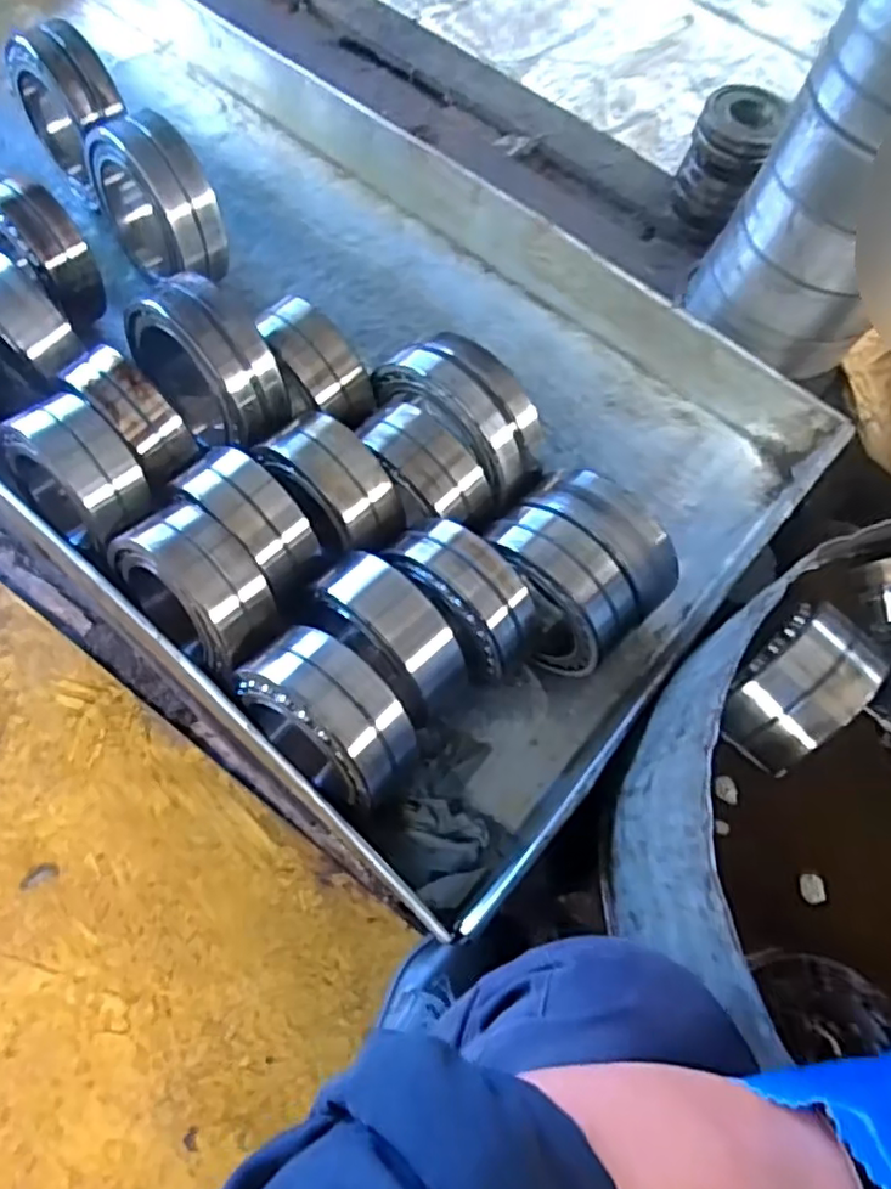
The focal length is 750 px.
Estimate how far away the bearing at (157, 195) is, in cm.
88.7
